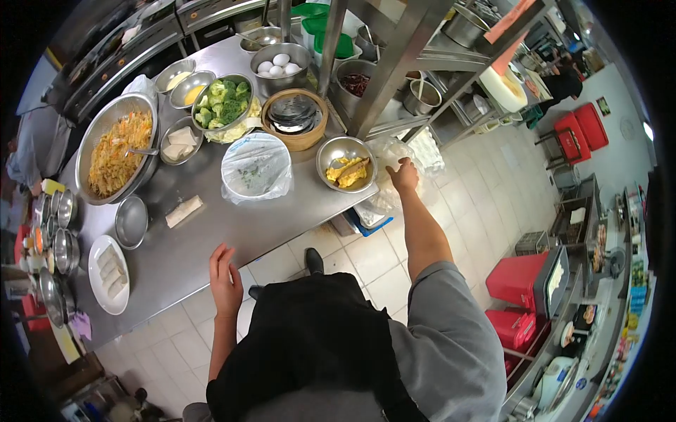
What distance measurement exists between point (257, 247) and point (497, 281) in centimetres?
198.5

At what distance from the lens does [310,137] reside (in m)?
0.513

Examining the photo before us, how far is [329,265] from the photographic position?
4.431 ft

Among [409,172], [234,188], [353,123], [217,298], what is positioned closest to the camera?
[217,298]

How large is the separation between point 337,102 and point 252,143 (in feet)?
0.866

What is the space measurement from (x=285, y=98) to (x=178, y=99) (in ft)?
1.093

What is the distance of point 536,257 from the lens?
1.336 m

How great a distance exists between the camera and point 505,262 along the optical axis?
155.7 cm

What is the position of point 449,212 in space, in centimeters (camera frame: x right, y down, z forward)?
(89.8, -5.8, 148.4)

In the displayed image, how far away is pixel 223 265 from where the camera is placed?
383 mm

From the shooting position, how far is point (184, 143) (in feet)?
1.560

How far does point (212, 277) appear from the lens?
1.246ft

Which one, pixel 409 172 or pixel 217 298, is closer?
pixel 217 298

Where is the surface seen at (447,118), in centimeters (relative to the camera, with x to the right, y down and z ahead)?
(95.4, -83.5, 146.0)

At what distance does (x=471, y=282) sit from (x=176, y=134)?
6.909ft

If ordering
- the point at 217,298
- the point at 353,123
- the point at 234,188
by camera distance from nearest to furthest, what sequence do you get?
1. the point at 217,298
2. the point at 234,188
3. the point at 353,123

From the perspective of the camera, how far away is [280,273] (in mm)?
1307

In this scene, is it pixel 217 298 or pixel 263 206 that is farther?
pixel 263 206

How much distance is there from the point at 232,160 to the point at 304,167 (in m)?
0.190

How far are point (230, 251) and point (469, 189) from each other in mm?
1860

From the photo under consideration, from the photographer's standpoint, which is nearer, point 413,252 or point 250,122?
point 413,252

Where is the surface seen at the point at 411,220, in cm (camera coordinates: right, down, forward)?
(17.2, 0.3, 44.9)

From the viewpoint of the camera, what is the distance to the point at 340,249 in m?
1.369
